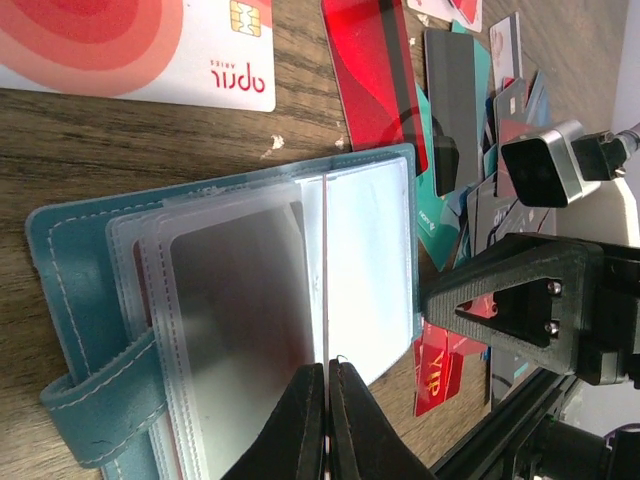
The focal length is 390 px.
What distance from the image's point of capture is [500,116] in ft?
0.87

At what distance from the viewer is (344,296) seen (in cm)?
15.3

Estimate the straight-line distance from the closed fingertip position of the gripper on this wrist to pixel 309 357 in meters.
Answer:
0.04

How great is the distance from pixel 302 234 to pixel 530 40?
292 mm

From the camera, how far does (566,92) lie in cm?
39.8

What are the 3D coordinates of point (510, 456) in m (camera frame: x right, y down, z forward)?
(0.182, 0.208, 0.379)

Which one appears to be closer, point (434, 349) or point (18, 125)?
point (18, 125)

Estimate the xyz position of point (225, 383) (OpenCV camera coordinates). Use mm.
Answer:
(-27, 39, 109)

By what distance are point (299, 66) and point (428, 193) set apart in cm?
10.4

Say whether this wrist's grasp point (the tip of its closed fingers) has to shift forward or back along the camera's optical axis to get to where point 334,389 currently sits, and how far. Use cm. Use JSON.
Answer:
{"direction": "back", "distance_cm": 1.7}

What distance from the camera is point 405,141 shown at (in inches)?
7.52

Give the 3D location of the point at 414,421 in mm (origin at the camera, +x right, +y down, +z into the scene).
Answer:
(55, 109, 239)

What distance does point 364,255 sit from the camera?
0.528 feet

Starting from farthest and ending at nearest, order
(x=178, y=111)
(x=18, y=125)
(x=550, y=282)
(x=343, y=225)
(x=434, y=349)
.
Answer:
1. (x=434, y=349)
2. (x=550, y=282)
3. (x=343, y=225)
4. (x=178, y=111)
5. (x=18, y=125)

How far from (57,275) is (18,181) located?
22mm

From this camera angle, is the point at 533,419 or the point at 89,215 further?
the point at 533,419

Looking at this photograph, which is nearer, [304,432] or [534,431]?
[304,432]

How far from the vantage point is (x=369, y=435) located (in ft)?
0.20

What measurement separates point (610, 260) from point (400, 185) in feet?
0.37

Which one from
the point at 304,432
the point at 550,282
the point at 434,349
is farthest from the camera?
the point at 434,349

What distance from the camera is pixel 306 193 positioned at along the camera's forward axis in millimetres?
130

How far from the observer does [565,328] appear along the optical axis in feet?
0.64

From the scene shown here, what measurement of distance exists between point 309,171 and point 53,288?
0.288 ft

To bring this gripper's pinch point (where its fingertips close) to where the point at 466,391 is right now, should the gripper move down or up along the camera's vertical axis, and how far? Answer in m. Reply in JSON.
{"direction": "down", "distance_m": 0.078}

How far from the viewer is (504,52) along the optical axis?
0.27 m

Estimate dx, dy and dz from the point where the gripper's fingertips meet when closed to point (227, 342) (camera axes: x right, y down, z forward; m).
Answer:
(-0.027, -0.007, 0.013)
